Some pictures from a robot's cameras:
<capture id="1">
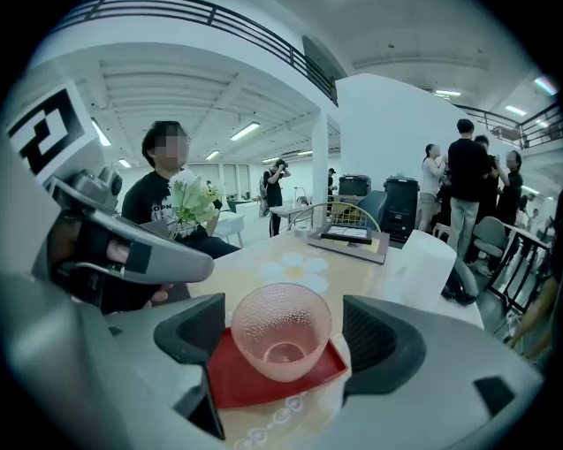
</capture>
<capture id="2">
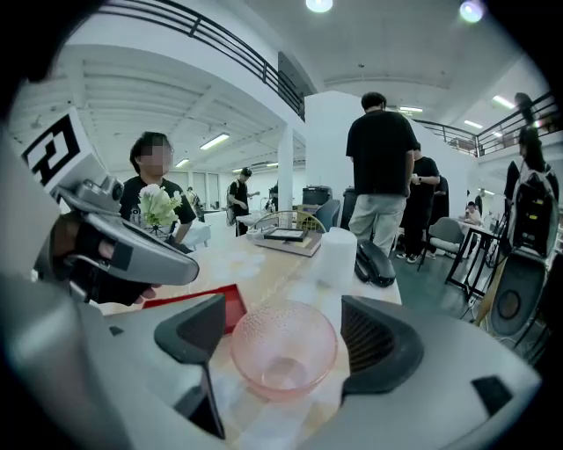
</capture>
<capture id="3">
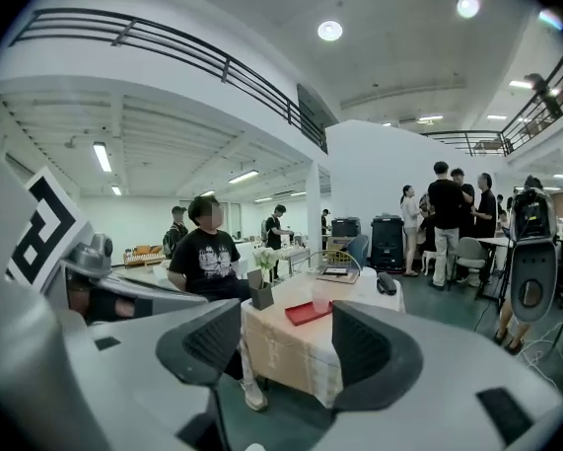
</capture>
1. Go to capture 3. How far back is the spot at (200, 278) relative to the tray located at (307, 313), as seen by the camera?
366 millimeters
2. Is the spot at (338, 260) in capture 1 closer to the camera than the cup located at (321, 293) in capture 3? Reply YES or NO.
YES
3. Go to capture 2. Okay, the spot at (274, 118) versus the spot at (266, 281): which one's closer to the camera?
the spot at (266, 281)
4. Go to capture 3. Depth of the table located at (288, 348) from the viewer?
417 millimeters
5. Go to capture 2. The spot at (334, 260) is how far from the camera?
260 millimeters
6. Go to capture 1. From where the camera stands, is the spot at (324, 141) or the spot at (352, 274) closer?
the spot at (352, 274)
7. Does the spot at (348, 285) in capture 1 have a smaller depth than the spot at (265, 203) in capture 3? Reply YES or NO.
YES
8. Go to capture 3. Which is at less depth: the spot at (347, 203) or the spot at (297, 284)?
the spot at (297, 284)
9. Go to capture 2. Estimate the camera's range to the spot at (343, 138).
2402 millimeters
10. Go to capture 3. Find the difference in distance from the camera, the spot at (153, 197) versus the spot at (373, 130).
1418 millimeters
